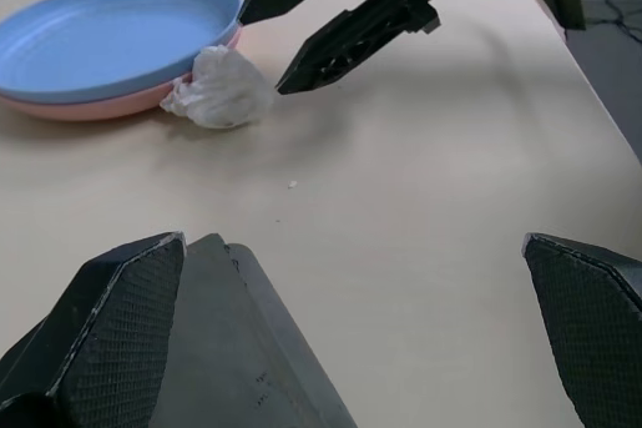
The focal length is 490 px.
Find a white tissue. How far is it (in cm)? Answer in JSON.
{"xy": [228, 94], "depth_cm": 30.1}
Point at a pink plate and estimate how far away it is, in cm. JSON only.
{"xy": [137, 102], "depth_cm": 31.1}
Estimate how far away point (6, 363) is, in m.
0.061
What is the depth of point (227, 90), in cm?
30.2
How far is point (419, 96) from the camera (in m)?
0.322
